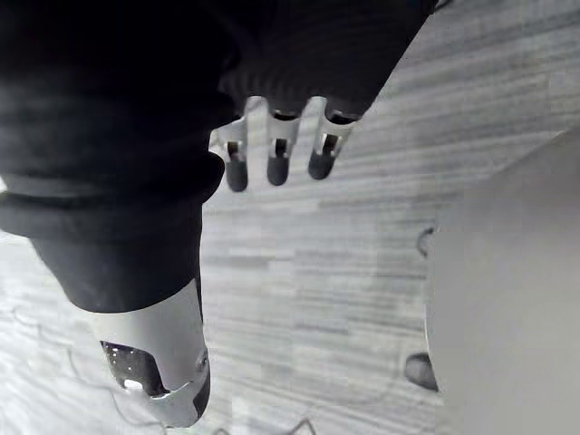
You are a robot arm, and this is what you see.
From the camera's point of view, which is nearer: the spot at (311,33) or the spot at (371,164)?
The spot at (311,33) sits closer.
The spot at (410,140) is how far from the camera?
Somewhere near 24 inches.
Which is more close to camera, the spot at (235,236) or the spot at (486,124)?
The spot at (486,124) is nearer the lens.
i need the depth for the spot at (467,18)
The camera is 22 inches from the spot at (467,18).
Estimate how far the spot at (467,18) lies from the spot at (420,111) in the physical scene.
Straight line: 7 inches.
Check whether the distance from the camera to the spot at (420,111) is below 10 inches. True or false?
False
Straight-line distance, the spot at (486,124) to the spot at (235,236)?
Somewhere around 24 inches.
